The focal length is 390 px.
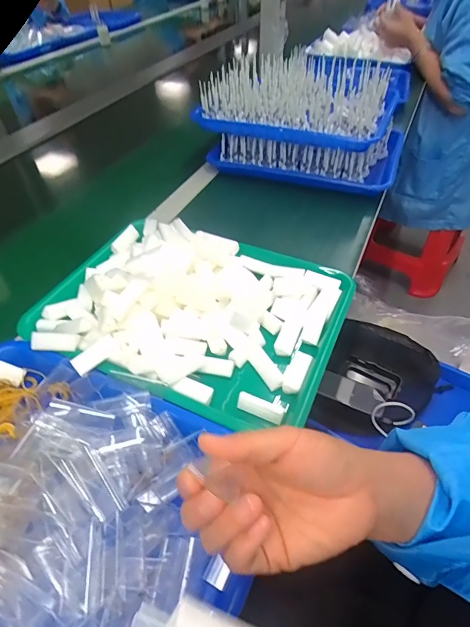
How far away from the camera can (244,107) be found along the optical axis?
673 millimetres

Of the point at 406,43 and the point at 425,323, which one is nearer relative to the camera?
the point at 425,323

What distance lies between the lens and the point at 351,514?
0.227 metres

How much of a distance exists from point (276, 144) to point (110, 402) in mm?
542

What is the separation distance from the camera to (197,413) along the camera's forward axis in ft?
1.158

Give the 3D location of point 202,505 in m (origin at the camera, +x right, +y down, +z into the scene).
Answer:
(-0.018, 0.109, 0.218)

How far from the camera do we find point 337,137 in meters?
0.608

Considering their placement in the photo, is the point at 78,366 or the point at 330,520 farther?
the point at 78,366

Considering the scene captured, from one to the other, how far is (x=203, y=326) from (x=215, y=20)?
2622 millimetres

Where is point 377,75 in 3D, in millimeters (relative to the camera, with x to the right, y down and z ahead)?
(255, -426, 688)

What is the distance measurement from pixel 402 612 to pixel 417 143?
4.084 ft

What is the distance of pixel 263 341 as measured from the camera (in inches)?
16.80

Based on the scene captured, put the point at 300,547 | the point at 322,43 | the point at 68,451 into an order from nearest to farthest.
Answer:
the point at 300,547
the point at 68,451
the point at 322,43

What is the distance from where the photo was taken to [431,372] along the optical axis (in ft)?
2.229

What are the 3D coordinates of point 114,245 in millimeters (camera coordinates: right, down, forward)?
(-163, -93, 522)

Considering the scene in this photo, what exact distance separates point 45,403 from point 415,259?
4.819 ft

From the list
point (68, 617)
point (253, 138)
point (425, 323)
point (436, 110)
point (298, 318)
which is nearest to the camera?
point (68, 617)

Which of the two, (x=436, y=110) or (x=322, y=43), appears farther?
(x=322, y=43)

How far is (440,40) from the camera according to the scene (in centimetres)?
107.0

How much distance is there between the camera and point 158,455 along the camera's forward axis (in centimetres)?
33.3

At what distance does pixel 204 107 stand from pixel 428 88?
76.3 centimetres

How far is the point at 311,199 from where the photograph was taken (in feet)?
2.234

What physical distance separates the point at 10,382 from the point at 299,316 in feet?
1.047
